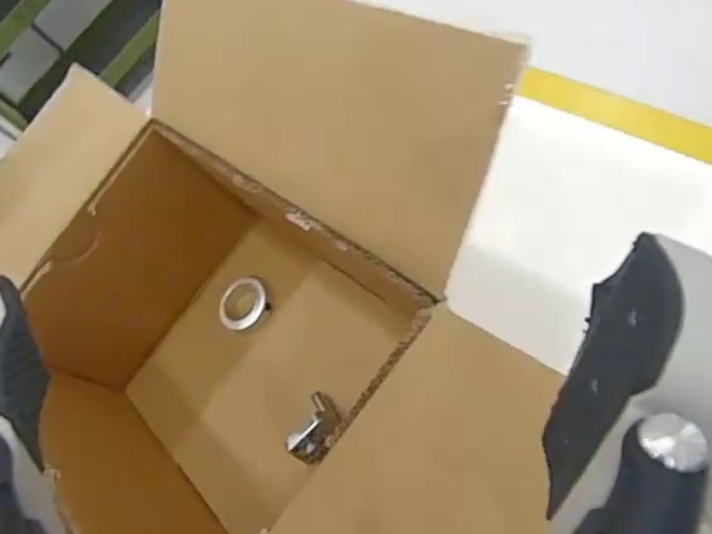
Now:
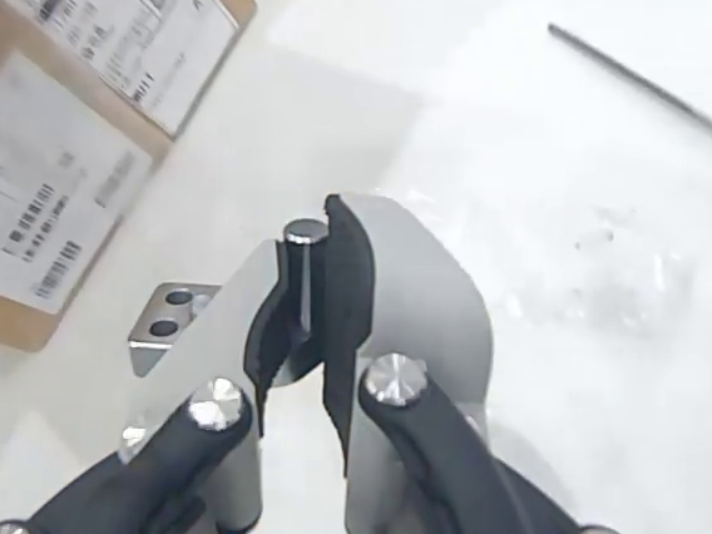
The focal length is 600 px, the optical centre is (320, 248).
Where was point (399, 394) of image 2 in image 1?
moved
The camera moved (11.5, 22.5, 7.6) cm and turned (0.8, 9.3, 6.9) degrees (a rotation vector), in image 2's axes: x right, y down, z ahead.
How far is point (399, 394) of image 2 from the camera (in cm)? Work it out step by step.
Same point in image 1: it moved, so can't triangulate
Estimated depth ≈ 8.3 cm
